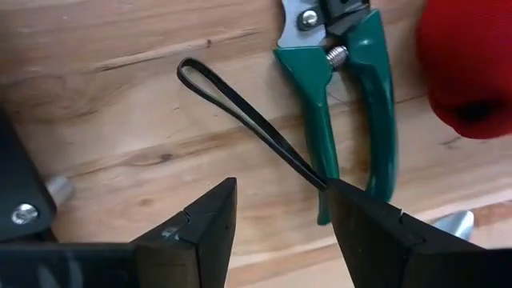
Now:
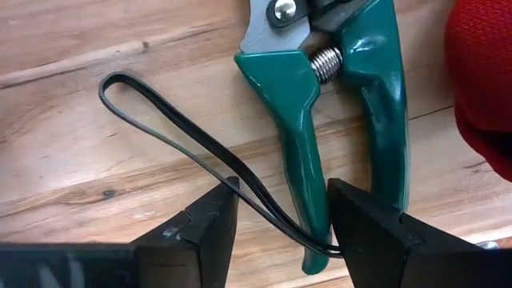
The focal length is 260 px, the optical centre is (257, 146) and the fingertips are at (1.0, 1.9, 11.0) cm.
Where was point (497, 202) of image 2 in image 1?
[471, 173]
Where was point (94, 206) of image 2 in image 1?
[152, 167]
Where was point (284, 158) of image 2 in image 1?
[306, 131]
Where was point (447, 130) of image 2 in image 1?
[424, 113]
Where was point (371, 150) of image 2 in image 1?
[370, 128]
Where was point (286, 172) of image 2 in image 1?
[307, 143]
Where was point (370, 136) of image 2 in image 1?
[368, 115]
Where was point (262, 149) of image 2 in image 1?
[290, 123]
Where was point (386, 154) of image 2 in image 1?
[381, 132]
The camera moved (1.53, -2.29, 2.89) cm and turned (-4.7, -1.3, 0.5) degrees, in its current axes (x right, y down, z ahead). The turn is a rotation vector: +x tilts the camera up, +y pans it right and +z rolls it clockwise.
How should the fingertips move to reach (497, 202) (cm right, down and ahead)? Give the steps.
Match in image 1: (471, 173)
Lens distortion: small
With the camera's turn undone = (471, 173) rotated by (4.7, 1.3, -0.5) degrees = (480, 150)
Shift in y = 150 - 202 = -52 px
Pixels from centre = 150 - 146 = 4 px
Depth = (focal length * move down - pixels from centre * move ahead) / shift = (260 * (-2.29) - 4 * 2.89) / (-52) = (-595.4 - 11.56) / (-52) = -606.96 / (-52) = 11.7 cm
Right of the camera = (x - centre x) * depth / focal length = (497 - 257) * 11.7 / 260 = 10.8 cm
Down from the camera = (y - centre y) * depth / focal length = (202 - 146) * 11.7 / 260 = 2.5 cm
Offset = (right, down, depth) - fingertips = (10.8, 2.5, 11.7) - (1.0, 1.9, 11.0) = (9.8, 0.6, 0.7) cm
Between the fingers? no
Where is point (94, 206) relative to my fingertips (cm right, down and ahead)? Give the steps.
Match in image 1: (152, 167)
Lens distortion: small
With the camera's turn undone = (152, 167) rotated by (4.7, 1.3, -0.5) degrees = (159, 146)
Shift in x = 159 - 94 = 65 px
Pixels from centre = 159 - 257 = -98 px
Depth = (focal length * move right - pixels from centre * move ahead) / shift = (260 * 1.53 - (-98) * 2.89) / 65 = (397.8 - (-283.22)) / 65 = 681.02 / 65 = 10.5 cm
Right of the camera = (x - centre x) * depth / focal length = (94 - 257) * 10.5 / 260 = -6.6 cm
Down from the camera = (y - centre y) * depth / focal length = (206 - 146) * 10.5 / 260 = 2.4 cm
Offset = (right, down, depth) - fingertips = (-6.6, 2.4, 10.5) - (1.0, 1.9, 11.0) = (-7.6, 0.5, -0.5) cm
Between the fingers? no
